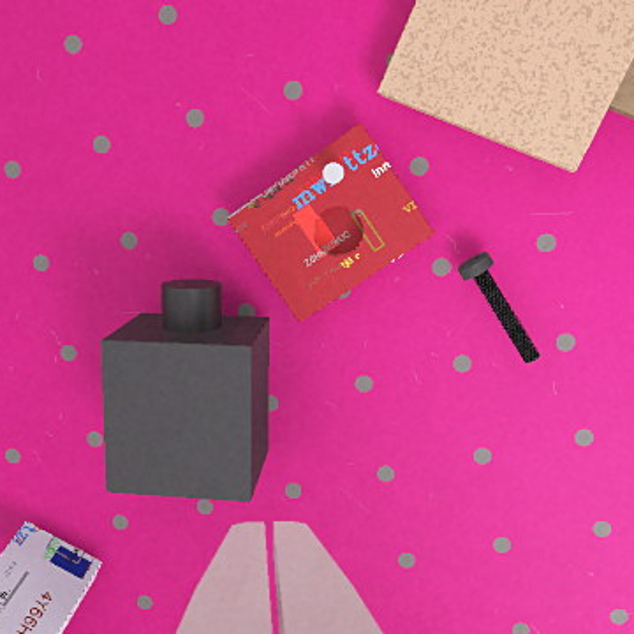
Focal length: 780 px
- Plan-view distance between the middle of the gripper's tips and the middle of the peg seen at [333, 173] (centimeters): 3 cm
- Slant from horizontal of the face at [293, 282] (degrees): 0 degrees
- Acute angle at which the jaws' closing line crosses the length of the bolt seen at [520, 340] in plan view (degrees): 57 degrees
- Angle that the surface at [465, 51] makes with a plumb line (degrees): 80 degrees
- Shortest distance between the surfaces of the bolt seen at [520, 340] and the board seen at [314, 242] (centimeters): 2 cm
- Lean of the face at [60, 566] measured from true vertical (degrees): 18 degrees
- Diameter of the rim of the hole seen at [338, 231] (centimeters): 2 cm
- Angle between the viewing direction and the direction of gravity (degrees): 12 degrees
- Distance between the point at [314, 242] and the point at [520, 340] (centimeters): 10 cm
